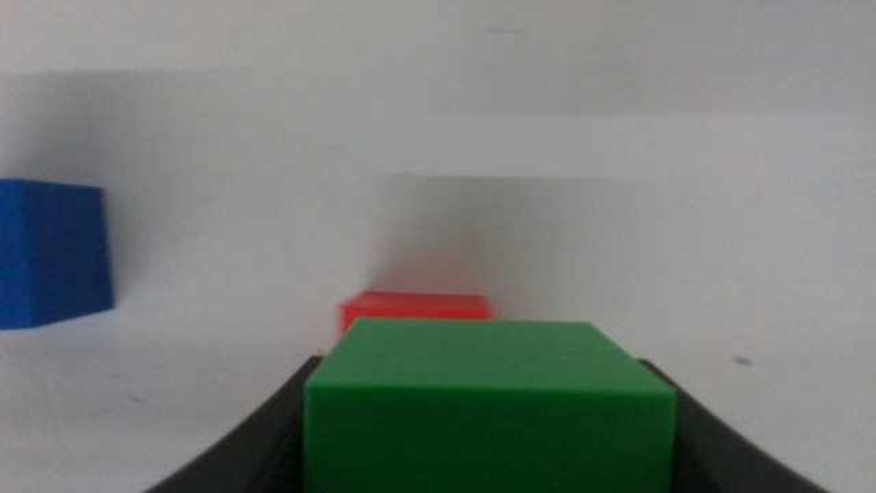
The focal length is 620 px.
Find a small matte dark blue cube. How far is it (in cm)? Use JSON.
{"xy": [56, 282], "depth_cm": 21.8}
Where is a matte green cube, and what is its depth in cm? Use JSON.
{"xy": [457, 406], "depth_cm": 10.1}
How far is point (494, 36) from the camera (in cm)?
24.4
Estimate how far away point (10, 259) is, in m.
0.20
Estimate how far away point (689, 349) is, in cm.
24.8
